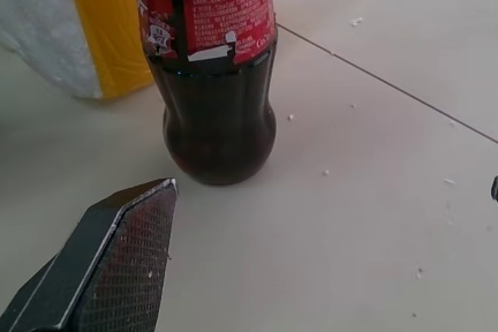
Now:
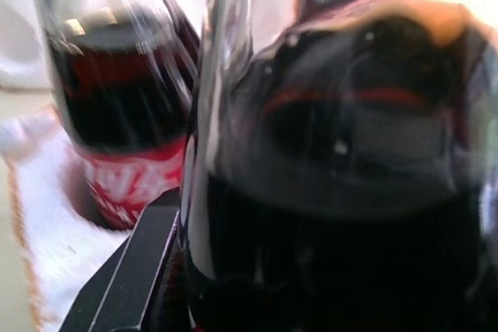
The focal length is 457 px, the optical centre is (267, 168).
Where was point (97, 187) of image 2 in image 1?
out of view
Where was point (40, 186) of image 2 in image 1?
out of view
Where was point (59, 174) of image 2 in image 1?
out of view
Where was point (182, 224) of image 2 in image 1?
on the gripper
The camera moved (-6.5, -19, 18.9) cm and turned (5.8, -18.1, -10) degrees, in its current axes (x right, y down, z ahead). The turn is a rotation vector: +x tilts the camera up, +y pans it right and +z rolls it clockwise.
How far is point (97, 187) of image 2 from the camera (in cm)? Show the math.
Same point in image 1: out of view, so can't triangulate
Depth by eye ≈ 14.6 cm
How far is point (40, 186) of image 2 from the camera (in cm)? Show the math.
Same point in image 1: out of view, so can't triangulate
Depth by eye ≈ 15.4 cm
